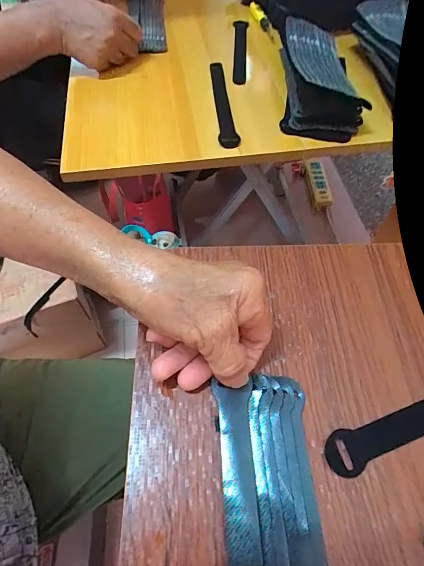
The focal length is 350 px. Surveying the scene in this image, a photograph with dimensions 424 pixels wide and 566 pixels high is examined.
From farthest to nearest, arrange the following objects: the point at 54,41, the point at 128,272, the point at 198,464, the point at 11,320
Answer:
the point at 11,320 → the point at 54,41 → the point at 198,464 → the point at 128,272

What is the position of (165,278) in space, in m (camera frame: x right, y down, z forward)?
(-0.026, -0.002, 0.199)

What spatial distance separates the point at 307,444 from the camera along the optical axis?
0.230 m

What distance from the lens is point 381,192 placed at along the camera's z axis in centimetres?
115.4

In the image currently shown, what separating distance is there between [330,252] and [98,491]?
310 mm

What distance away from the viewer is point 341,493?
0.216 metres

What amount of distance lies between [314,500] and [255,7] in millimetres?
770

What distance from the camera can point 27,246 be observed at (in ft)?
0.755

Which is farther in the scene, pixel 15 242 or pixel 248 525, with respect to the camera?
pixel 15 242

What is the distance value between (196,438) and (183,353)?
0.186ft

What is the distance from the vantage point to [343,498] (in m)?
0.214

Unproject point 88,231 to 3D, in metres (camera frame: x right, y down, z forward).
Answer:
(-0.073, -0.030, 0.208)

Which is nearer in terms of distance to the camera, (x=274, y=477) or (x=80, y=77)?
(x=274, y=477)

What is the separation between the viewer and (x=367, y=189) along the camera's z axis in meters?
1.174

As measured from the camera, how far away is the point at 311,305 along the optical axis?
0.943ft

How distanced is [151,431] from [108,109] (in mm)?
511

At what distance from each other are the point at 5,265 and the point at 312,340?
63.4 centimetres

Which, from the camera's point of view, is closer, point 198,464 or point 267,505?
point 267,505

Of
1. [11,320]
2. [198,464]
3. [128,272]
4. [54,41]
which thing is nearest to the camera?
[128,272]

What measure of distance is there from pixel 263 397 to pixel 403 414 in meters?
0.096

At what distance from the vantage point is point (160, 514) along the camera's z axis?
21.3 centimetres

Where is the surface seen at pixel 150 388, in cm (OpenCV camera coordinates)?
(-4.3, 7.4, 24.9)

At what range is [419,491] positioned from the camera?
0.217 m
